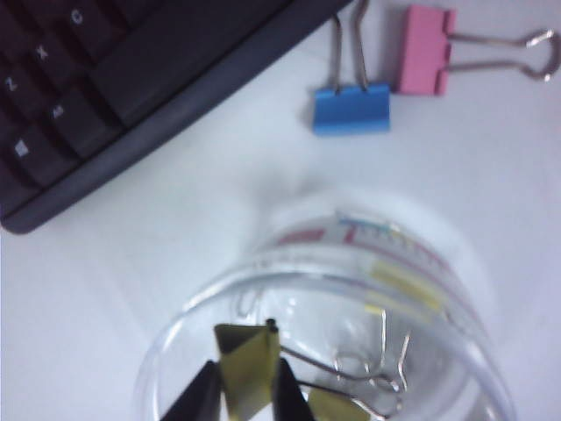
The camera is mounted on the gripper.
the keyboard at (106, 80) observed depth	5.4 inches
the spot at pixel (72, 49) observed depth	5.4 inches
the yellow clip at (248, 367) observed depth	3.7 inches
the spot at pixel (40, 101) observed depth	5.7 inches
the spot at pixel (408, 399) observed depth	6.2 inches
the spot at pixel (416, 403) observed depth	6.2 inches
